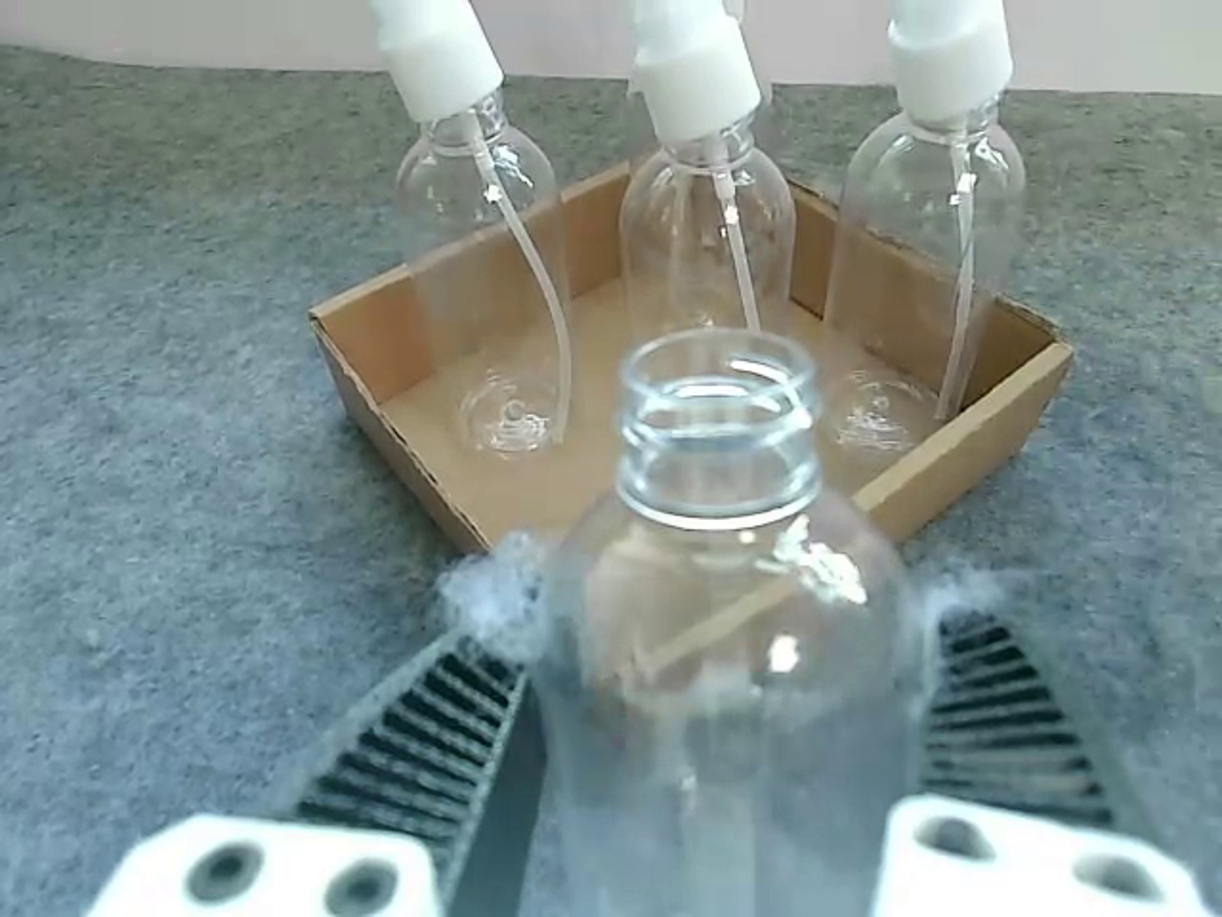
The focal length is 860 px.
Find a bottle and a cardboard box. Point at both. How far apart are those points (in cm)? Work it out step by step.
Bottle: pixel (478, 182), depth ≈ 21.3 cm
Cardboard box: pixel (482, 497), depth ≈ 26.0 cm
Gap across the image ≈ 8.0 cm
Depth gap = 26.0 - 21.3 = 4.7 cm
Straight-line distance = √(gap across the image² + depth gap²) = √(8.0² + 4.7²) = 9.3 cm
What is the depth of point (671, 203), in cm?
19.7
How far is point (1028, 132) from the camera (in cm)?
37.4
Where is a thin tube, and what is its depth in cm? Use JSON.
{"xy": [478, 142], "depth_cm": 20.7}
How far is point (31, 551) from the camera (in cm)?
26.1
